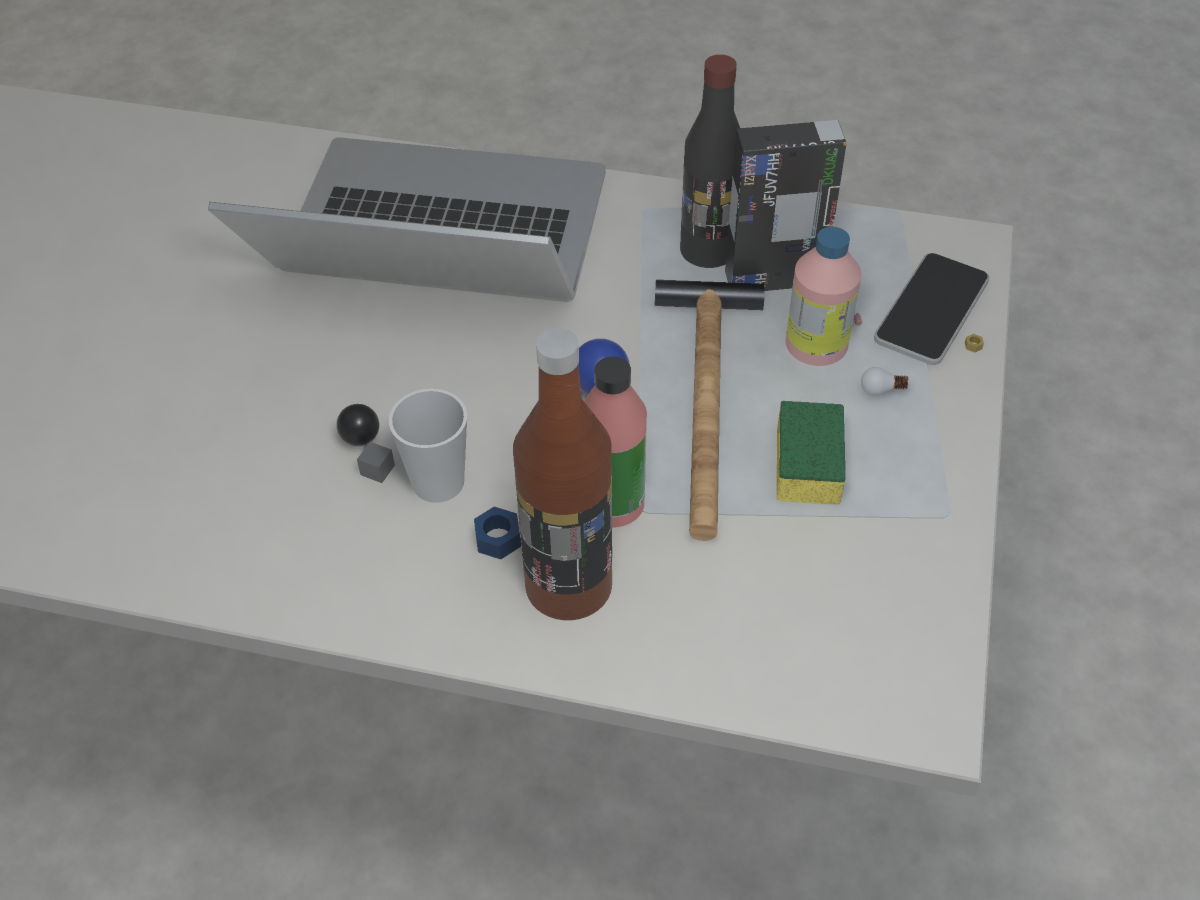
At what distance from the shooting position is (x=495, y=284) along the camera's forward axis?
140.8 cm

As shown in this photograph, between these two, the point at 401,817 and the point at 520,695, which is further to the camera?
the point at 401,817

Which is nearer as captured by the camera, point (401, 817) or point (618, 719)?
point (618, 719)

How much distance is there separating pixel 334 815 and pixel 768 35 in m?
1.80

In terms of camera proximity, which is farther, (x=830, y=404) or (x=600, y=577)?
(x=830, y=404)

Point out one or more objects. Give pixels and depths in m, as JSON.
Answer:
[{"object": "bottle", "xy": [710, 168], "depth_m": 1.364}, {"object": "ball", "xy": [357, 424], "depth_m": 1.288}]

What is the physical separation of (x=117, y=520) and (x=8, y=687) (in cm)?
75.2

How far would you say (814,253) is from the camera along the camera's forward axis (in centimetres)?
130.1

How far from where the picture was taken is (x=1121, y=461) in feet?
6.90

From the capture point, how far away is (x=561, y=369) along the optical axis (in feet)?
3.23

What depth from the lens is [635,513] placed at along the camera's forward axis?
4.098 feet

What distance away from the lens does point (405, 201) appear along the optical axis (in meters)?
1.52

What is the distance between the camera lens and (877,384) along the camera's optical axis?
1.33 meters

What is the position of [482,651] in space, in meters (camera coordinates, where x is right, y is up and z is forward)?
(-0.099, -0.169, 1.173)

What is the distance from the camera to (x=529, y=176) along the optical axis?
1546mm

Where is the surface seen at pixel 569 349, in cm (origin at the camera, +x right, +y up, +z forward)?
(-2.1, 7.0, 97.9)

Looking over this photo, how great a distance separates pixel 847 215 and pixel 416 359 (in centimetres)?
49.6

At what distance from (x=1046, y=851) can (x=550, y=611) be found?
2.848ft
